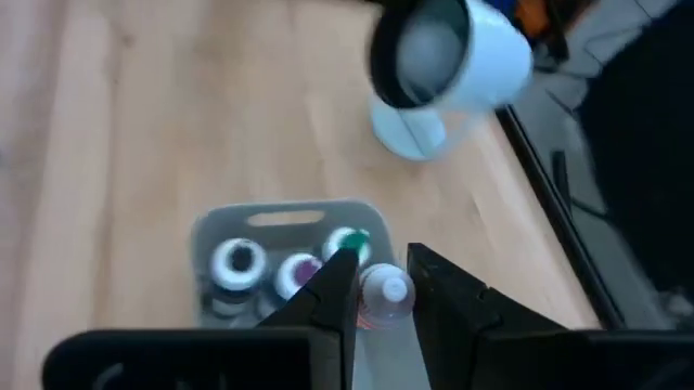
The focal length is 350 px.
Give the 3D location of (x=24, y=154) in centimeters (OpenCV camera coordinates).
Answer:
(-25.9, -3.4, 27.7)

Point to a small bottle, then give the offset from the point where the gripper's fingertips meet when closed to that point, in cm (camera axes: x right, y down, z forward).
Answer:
[382,295], offset (-0.2, 0.7, -1.8)

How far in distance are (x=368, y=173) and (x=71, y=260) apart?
0.275 m

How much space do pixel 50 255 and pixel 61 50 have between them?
0.206 m

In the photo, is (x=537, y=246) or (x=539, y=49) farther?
(x=539, y=49)

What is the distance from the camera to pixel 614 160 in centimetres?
210.7

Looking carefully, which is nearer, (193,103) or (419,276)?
(419,276)

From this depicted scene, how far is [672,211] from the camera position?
5.717 ft

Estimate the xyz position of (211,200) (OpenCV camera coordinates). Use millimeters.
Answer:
(-123, 4, 315)

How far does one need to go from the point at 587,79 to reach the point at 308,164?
10.538 feet

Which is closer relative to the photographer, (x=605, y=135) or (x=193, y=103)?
(x=193, y=103)

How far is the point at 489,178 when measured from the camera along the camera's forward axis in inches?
18.29

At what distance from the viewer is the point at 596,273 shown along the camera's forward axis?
0.428 meters

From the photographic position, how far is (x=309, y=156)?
37.7 centimetres

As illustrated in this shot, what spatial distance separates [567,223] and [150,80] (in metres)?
0.519

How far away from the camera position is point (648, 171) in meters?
1.894

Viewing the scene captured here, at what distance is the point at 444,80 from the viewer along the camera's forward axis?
0.320 metres

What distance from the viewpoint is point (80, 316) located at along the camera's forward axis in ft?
0.791
